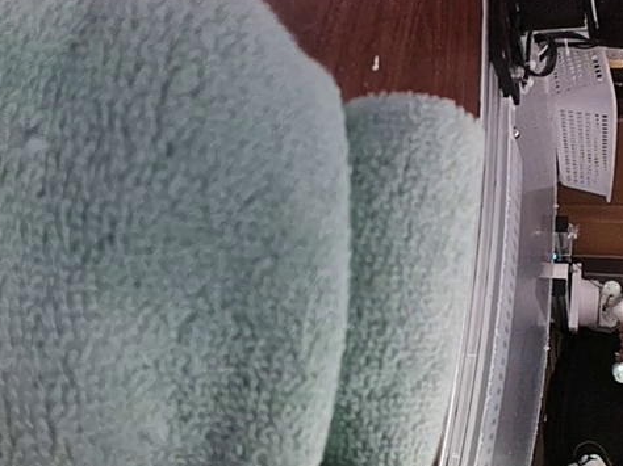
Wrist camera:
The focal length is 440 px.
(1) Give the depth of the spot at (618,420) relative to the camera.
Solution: 793 mm
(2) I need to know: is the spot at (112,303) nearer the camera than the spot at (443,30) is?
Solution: yes
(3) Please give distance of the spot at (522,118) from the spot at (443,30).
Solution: 206 mm
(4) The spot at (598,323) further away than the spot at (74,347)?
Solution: yes
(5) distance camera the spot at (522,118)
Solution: 359 mm
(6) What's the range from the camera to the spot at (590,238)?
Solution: 2454 mm
